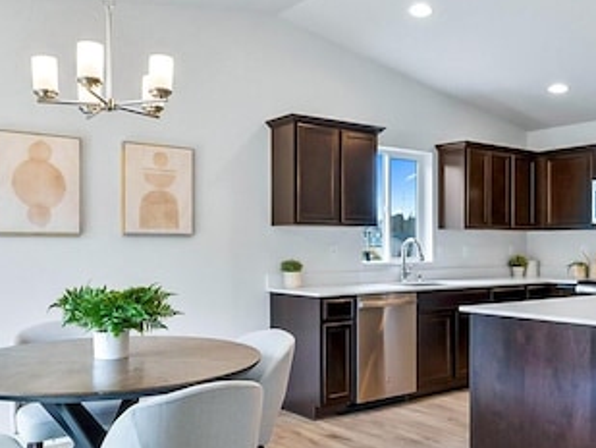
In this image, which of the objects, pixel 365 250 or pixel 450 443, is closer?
pixel 450 443

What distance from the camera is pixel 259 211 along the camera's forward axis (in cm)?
481

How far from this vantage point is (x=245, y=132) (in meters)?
4.76

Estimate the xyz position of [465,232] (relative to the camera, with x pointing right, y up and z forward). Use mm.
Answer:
(1666, -93, 6264)

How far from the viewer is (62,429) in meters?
2.61

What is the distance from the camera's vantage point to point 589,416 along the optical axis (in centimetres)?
280

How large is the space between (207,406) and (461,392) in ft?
13.1

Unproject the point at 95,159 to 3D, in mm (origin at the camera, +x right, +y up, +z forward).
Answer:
(-1305, 412, 4072)

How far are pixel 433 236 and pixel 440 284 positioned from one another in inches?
32.1

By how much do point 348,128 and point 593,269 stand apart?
2.93 meters

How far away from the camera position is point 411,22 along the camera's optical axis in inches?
187

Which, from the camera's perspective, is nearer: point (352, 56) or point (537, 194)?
point (352, 56)

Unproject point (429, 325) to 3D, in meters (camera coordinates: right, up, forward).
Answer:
(1.06, -0.82, 5.07)

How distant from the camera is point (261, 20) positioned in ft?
16.0

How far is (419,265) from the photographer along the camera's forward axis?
5857mm

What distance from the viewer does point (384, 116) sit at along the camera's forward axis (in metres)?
5.62

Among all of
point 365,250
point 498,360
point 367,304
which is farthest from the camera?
point 365,250

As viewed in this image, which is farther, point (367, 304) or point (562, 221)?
point (562, 221)

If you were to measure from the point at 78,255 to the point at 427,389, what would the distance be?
291cm

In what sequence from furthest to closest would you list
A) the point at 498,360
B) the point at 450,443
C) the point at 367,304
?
the point at 367,304, the point at 450,443, the point at 498,360

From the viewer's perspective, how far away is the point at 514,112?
6.39 meters

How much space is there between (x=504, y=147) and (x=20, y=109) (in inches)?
175

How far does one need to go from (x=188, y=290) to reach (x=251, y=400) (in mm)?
2596
